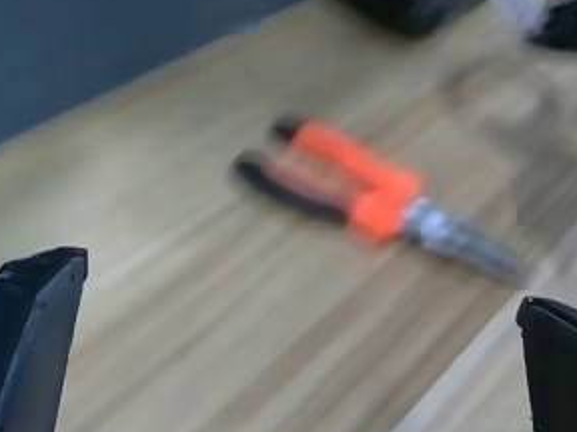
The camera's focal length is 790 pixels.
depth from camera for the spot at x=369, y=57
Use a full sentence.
Along the camera's viewing axis, the spot at x=369, y=57 is 51.5 centimetres out.
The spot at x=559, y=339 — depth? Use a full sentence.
From the viewpoint of this photo, the spot at x=559, y=339 is 11.2 centimetres away.
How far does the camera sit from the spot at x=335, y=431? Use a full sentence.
The spot at x=335, y=431 appears at a camera distance of 31.1 centimetres.
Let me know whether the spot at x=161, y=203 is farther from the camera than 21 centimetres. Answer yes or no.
Yes.
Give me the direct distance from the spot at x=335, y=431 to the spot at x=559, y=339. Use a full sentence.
Between the spot at x=335, y=431 and the spot at x=559, y=339, the distance is 21.2 centimetres.
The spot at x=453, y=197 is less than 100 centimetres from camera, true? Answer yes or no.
Yes.
